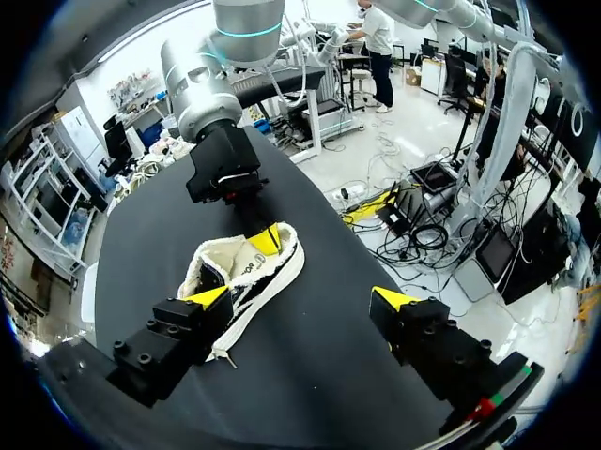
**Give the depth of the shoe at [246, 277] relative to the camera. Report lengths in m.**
0.20

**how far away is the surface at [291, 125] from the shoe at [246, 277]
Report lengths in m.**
1.97

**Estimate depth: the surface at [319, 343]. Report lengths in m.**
0.23

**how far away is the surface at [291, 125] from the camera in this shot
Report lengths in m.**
1.87

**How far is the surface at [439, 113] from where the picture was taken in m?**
2.12

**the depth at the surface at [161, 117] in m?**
2.95

